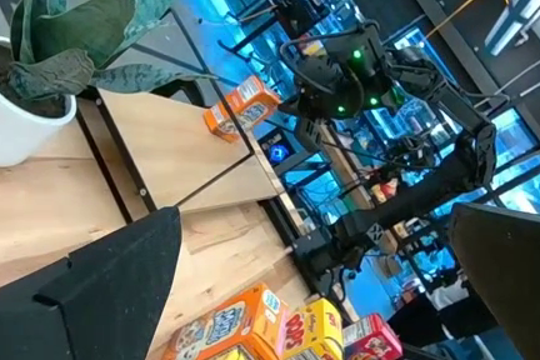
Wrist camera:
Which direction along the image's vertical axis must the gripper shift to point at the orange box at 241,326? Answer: down
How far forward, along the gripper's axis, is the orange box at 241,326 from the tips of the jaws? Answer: 0.20 m
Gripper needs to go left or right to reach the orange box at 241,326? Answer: left
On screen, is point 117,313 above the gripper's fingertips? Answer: no
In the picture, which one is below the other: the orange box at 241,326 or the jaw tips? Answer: the orange box at 241,326
